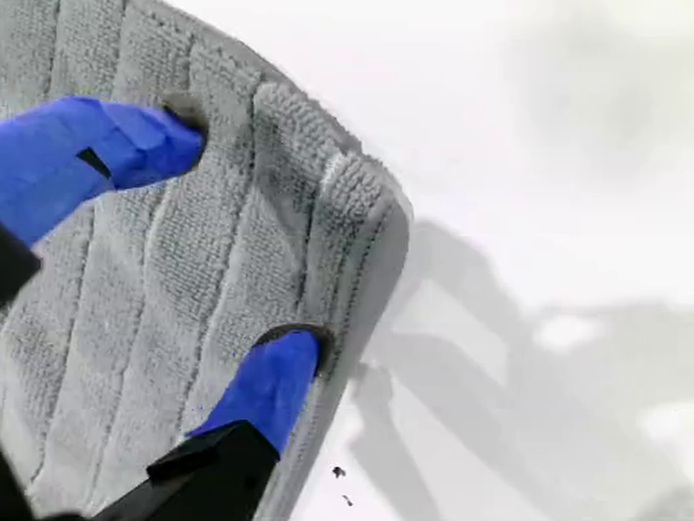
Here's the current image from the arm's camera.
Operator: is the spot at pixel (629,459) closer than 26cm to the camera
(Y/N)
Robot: Y
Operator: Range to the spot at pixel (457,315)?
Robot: 14.6cm
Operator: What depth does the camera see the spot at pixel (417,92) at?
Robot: 13.6cm
